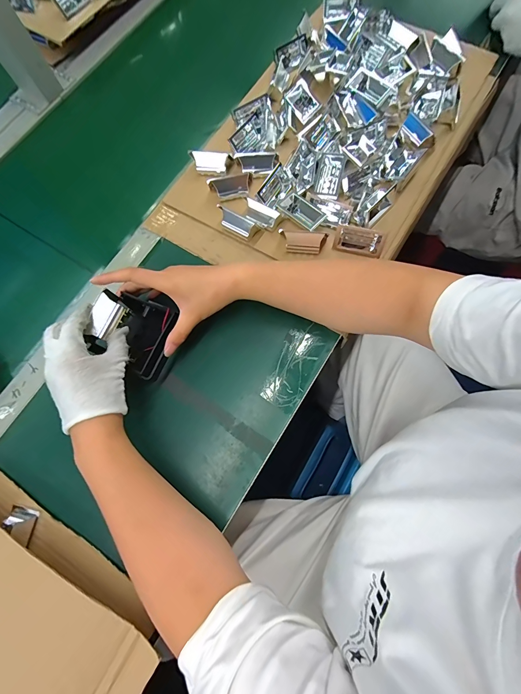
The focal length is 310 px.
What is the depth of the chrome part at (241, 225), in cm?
43.5
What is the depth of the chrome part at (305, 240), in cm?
42.1
